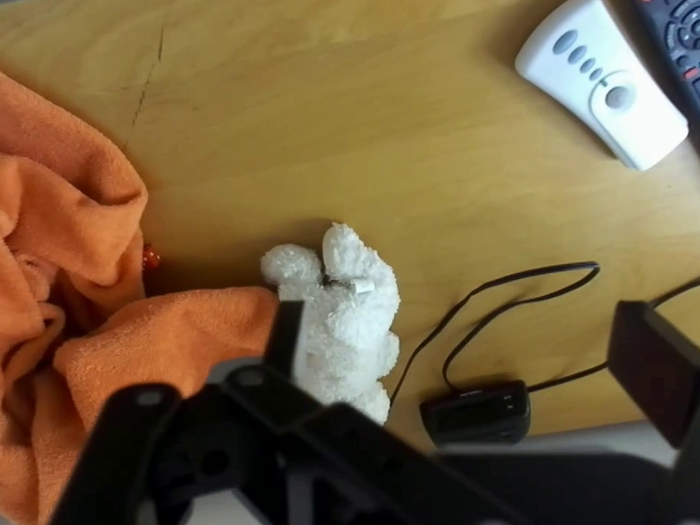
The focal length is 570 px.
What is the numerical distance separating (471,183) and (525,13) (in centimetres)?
12.1

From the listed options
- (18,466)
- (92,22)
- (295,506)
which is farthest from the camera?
(18,466)

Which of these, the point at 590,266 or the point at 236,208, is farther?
the point at 590,266

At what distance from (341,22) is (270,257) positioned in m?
0.179

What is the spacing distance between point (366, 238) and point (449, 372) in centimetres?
16.3

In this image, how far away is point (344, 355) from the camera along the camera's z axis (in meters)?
0.417

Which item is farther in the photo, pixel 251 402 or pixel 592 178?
pixel 592 178

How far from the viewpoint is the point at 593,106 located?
37.0 centimetres

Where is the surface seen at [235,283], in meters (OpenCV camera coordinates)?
(-0.096, 0.018, 0.475)

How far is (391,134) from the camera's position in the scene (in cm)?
41.0

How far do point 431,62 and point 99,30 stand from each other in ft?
0.724

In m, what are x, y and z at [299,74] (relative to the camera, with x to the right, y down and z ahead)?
(-0.035, -0.128, 0.387)

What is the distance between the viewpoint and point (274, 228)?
0.448 m

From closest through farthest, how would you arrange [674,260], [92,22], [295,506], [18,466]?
[295,506], [92,22], [18,466], [674,260]

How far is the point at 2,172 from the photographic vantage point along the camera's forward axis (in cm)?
37.0

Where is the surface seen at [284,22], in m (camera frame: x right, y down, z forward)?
(-0.043, -0.157, 0.370)

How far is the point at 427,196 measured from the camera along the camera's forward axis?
1.429 feet

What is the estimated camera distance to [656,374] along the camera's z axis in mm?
136

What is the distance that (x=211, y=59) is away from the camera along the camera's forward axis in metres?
0.381

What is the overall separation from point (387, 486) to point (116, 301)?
0.395 meters

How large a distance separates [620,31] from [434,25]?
0.403ft

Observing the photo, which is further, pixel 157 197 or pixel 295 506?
pixel 157 197

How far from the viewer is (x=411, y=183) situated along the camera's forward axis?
1.411 ft
